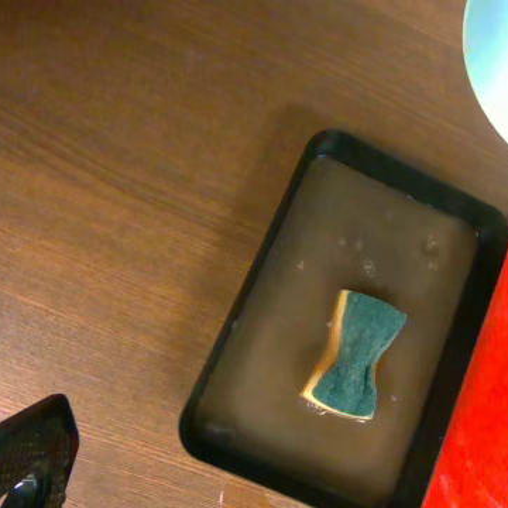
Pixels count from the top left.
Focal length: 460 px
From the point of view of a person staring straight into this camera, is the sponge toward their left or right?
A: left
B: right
A
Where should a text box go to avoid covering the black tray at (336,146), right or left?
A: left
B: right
A
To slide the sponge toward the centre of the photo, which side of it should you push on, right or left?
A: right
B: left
A
